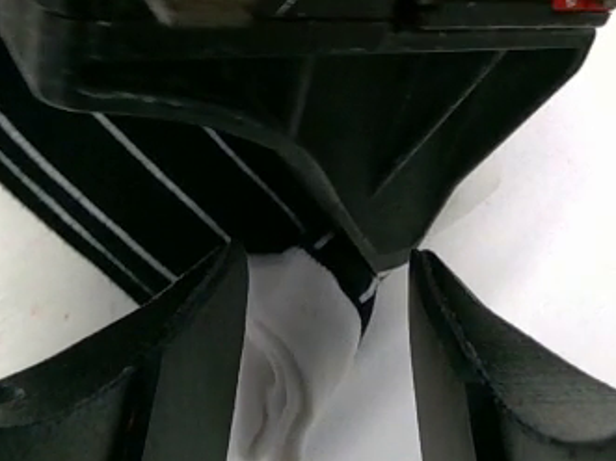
L/R of the dark sock fabric located at (144, 194) w.r.t. gripper - left
the dark sock fabric located at (144, 194) z distance from camera - 17.9 centimetres
